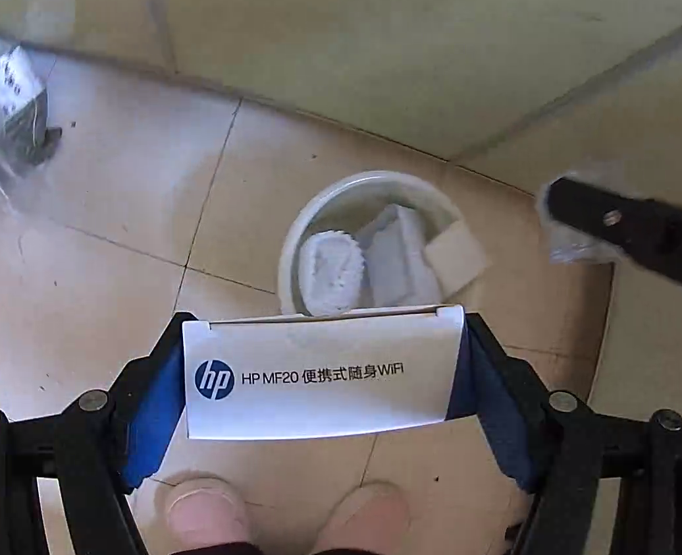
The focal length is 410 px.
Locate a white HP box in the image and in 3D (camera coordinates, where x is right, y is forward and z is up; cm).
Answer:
(320, 376), at (-0.5, 9.8, -2.4)

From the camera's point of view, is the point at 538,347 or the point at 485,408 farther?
the point at 538,347

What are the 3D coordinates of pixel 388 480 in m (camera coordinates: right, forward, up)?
(0.066, 0.514, -0.286)

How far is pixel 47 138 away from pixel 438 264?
0.47 meters

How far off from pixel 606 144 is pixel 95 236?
554 millimetres

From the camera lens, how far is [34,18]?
0.29 m

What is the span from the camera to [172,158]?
41.6 cm

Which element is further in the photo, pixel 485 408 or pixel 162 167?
pixel 162 167

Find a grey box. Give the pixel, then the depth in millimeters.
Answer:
[24,123], 350 millimeters

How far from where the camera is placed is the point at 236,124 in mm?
433

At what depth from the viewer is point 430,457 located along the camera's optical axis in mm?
528

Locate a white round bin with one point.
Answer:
[291, 244]

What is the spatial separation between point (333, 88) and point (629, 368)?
0.52m

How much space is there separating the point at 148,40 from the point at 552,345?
0.66 m

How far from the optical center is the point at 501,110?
0.33 m

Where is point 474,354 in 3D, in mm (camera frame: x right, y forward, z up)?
(35, 101, -21)

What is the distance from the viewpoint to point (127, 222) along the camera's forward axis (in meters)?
0.41

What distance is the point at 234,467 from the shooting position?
460 millimetres

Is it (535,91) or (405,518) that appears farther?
(405,518)

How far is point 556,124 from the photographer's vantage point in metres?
0.32
